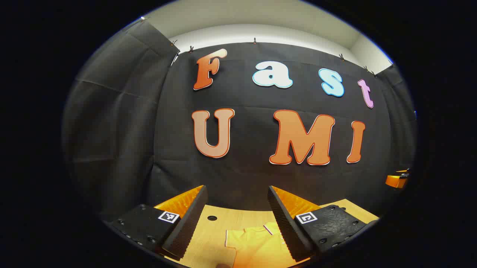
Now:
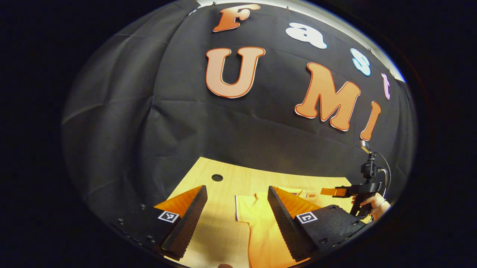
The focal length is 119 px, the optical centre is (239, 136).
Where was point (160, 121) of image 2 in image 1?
[162, 175]
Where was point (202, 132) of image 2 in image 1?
[197, 184]
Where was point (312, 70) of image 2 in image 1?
[279, 118]
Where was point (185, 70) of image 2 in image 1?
[177, 133]
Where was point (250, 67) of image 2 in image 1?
[225, 130]
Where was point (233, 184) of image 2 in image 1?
[225, 222]
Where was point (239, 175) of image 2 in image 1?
[232, 216]
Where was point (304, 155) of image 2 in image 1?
hidden
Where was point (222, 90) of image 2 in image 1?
[208, 151]
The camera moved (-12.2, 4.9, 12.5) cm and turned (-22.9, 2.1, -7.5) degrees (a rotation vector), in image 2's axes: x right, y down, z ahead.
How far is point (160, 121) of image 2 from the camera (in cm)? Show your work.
In image 1: (162, 175)
Lens distortion: too large to triangulate
Depth: about 52.2 cm
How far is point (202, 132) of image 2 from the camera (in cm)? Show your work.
In image 1: (197, 184)
Lens distortion: too large to triangulate
Depth: about 63.0 cm
